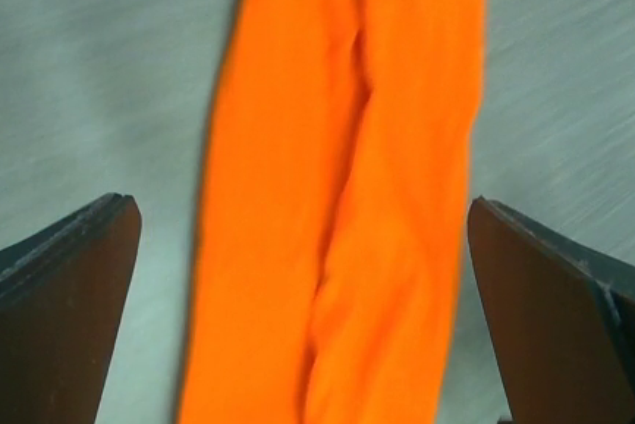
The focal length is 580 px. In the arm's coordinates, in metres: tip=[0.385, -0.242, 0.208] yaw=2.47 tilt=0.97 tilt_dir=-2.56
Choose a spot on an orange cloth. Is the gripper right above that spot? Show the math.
Orange cloth: at (329, 272)
Going straight down, the gripper lands at: (160, 176)
Offset right in the picture: about 0.104 m
Offset up in the picture: about -0.062 m
Picture right, in the arm's axes = (cos(yaw), sin(yaw)) = (cos(2.47), sin(2.47)) = (-0.783, 0.622)
Picture up, in the arm's axes = (-sin(yaw), cos(yaw)) = (-0.622, -0.783)
Move = offset right * picture right + offset up * picture up = 0.104 * (-0.783, 0.622) + (-0.062) * (-0.622, -0.783) = (-0.043, 0.113) m
Goal = tip + move = (0.385, -0.242) + (-0.043, 0.113) = (0.342, -0.129) m
Distance to move = sqrt((-0.043)^2 + 0.113^2) = 0.121 m
Lined up (within 0.02 m)? 0.121 >= 0.02, so no
